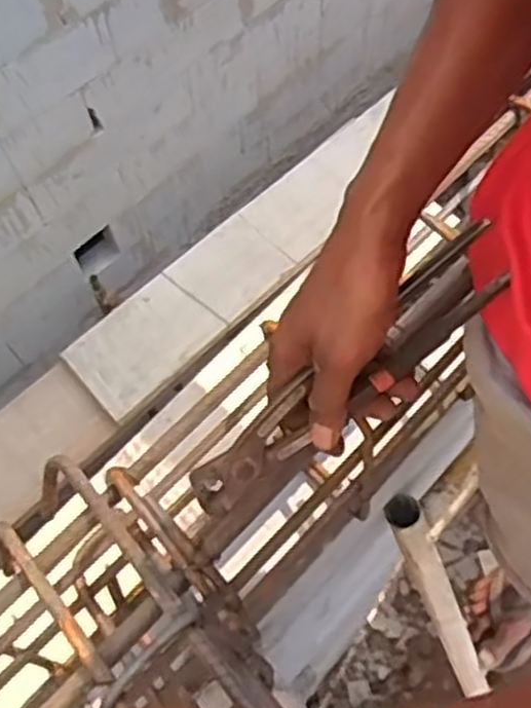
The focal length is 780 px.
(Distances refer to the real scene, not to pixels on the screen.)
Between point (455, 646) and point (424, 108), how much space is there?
88.2cm

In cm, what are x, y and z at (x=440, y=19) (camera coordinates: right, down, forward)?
(9.8, -18.7, 41.1)

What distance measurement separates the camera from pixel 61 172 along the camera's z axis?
2.37 meters

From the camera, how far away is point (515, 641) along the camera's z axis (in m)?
1.30

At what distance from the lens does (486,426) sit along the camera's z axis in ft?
2.28

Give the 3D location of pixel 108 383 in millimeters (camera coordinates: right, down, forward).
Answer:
(-522, 80, 2672)

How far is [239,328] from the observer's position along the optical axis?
2.71 m

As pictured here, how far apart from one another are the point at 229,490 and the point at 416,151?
23.5 centimetres

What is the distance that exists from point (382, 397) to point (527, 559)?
0.31 m

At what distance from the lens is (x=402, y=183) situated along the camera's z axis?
43.9 centimetres

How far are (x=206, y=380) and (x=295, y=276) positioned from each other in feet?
1.58

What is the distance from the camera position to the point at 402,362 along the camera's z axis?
1.727 feet

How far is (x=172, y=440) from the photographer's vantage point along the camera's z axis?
0.57 metres

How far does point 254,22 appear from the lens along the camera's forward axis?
2520mm

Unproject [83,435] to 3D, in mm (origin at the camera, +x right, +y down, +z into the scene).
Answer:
(-579, 238, 2595)

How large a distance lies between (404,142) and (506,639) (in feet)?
3.47

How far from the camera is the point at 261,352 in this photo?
1.933 feet
